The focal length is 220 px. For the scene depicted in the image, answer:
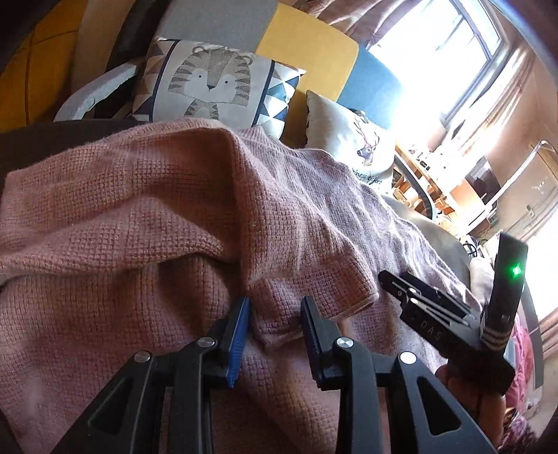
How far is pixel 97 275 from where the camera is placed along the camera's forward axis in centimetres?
8.3

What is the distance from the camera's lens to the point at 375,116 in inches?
31.11

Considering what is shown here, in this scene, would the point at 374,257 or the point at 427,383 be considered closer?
the point at 427,383

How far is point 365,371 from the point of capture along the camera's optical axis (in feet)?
0.197

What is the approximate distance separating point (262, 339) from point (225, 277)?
0.132 ft

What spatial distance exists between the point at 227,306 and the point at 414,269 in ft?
0.806

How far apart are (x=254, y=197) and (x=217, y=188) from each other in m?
0.031

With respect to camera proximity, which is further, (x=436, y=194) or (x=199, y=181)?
(x=436, y=194)

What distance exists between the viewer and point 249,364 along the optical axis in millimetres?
96

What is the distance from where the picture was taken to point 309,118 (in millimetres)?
667

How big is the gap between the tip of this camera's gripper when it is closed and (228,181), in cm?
8.4

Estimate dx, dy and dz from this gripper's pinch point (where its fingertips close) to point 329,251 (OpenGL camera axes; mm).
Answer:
(38, 31, -16)

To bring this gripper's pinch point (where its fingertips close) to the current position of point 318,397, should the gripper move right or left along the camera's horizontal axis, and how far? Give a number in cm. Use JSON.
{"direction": "right", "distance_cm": 2.3}

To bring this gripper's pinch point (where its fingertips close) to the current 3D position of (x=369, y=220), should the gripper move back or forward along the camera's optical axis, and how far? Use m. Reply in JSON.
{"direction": "forward", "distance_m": 0.117}

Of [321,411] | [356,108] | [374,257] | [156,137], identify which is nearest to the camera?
[321,411]

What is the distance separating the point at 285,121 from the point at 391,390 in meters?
0.806

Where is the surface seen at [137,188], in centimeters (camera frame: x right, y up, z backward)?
(-8.8, 3.7, -11.5)

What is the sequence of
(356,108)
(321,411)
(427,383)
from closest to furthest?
(427,383), (321,411), (356,108)

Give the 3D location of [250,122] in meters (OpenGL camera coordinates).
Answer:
(-0.075, 0.375, -0.578)

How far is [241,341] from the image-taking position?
8.8 centimetres

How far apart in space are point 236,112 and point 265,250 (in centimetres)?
59.1

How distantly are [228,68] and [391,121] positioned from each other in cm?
81.0

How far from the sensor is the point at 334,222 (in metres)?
0.215

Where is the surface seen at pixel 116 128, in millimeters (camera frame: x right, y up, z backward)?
(-197, 146, -185)

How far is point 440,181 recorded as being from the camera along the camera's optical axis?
3.607 feet

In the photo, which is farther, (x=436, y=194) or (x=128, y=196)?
(x=436, y=194)

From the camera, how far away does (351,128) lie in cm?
66.9
